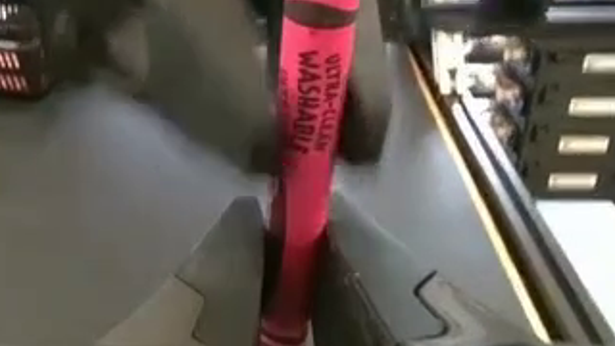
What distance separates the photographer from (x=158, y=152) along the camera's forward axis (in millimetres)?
431

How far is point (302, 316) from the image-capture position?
0.083 meters

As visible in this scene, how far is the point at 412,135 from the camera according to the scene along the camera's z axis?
0.462 meters

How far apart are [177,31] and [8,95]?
1.494 ft

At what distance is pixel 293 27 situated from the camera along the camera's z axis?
0.247ft

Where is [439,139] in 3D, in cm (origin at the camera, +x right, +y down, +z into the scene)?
(9.0, -2.5, 45.9)

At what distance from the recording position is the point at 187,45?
0.099 m

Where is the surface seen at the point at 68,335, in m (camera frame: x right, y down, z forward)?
(-0.115, 0.079, 0.292)

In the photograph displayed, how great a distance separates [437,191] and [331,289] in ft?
1.125

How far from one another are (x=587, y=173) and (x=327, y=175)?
64.6 centimetres

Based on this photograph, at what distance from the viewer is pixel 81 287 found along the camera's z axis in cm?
31.9

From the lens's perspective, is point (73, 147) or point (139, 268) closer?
point (139, 268)

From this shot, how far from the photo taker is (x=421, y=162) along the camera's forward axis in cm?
43.4

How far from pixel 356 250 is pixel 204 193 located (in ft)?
1.046

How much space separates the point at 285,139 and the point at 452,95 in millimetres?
443

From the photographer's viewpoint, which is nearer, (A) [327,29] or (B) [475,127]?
(A) [327,29]

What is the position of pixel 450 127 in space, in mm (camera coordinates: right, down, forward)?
(102, -34, 478)

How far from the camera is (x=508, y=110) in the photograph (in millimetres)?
664

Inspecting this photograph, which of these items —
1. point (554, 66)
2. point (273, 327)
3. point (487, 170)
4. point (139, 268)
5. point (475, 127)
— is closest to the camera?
point (273, 327)

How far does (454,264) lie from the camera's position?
352mm

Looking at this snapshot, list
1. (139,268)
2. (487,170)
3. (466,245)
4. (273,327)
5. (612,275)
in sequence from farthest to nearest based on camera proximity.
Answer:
(612,275), (487,170), (466,245), (139,268), (273,327)

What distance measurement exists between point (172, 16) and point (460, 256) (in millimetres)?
285

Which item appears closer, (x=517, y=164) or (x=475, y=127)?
(x=475, y=127)
